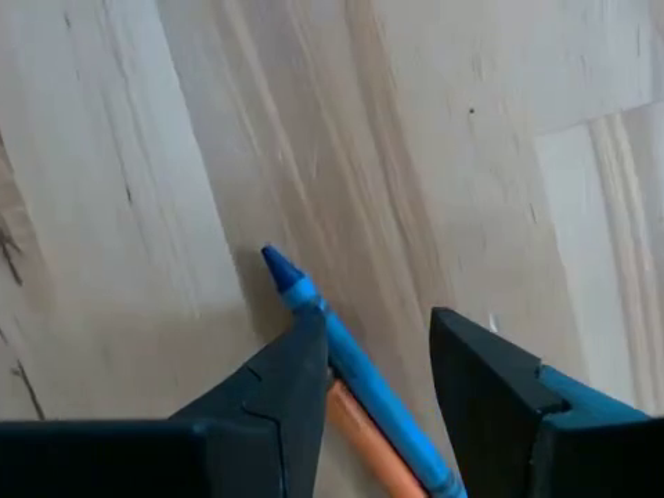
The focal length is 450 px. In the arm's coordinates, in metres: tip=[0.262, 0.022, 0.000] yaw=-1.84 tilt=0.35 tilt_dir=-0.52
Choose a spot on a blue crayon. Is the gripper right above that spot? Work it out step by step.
Blue crayon: pixel (349, 361)
Where the gripper would land: (377, 316)
Error right in the image ≈ -0.008 m
Error up in the image ≈ -0.011 m
Image right, in the arm's axes = (cos(yaw), sin(yaw)) = (cos(-1.84), sin(-1.84)) = (-0.266, -0.964)
Image up, in the arm's axes = (-sin(yaw), cos(yaw)) = (0.964, -0.266)
Move = error right × image right + error up × image up = -0.008 × (-0.266, -0.964) + (-0.011) × (0.964, -0.266) = (-0.008, 0.011) m
New position = tip + move = (0.262, 0.022) + (-0.008, 0.011) = (0.254, 0.033) m
Distance to move = √((-0.008)² + 0.011²) = 0.014 m
Lined up (within 0.02 m)? 0.014 < 0.02, so yes
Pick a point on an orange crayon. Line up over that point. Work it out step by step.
Orange crayon: pixel (368, 450)
Where the gripper would land: (377, 316)
Error right in the image ≈ -0.003 m
Error up in the image ≈ -0.035 m
Image right, in the arm's axes = (cos(yaw), sin(yaw)) = (cos(-1.84), sin(-1.84)) = (-0.266, -0.964)
Image up, in the arm's axes = (-sin(yaw), cos(yaw)) = (0.964, -0.266)
Move = error right × image right + error up × image up = -0.003 × (-0.266, -0.964) + (-0.035) × (0.964, -0.266) = (-0.033, 0.012) m
New position = tip + move = (0.262, 0.022) + (-0.033, 0.012) = (0.229, 0.034) m
Distance to move = √((-0.033)² + 0.012²) = 0.035 m
Lined up already (within 0.02 m)? 0.035 ≥ 0.02, so no
